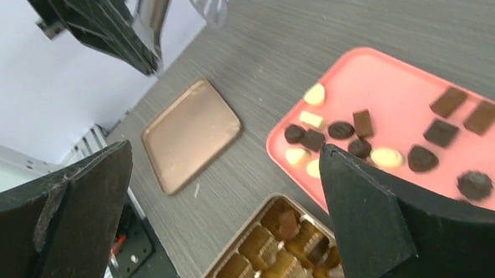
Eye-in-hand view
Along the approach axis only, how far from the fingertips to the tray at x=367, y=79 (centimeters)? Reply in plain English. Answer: Looking down the gripper's axis, the fingertips are behind the tray at x=367, y=79 by 25.5 centimeters.
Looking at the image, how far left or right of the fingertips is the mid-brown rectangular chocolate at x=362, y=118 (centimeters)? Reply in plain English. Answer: For the fingers to line up with the mid-brown rectangular chocolate at x=362, y=118, the hand should shift 17.9 centimeters right.
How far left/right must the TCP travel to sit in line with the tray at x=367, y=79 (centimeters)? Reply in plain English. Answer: Taken left-right from the claw, the tray at x=367, y=79 is located 20.2 centimeters right.
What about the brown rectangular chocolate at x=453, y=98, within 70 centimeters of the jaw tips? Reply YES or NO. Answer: YES
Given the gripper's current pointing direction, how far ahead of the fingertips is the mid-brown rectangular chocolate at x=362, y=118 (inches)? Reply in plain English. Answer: Measured along the approach axis, the fingertips are short of the mid-brown rectangular chocolate at x=362, y=118 by 7.4 inches.
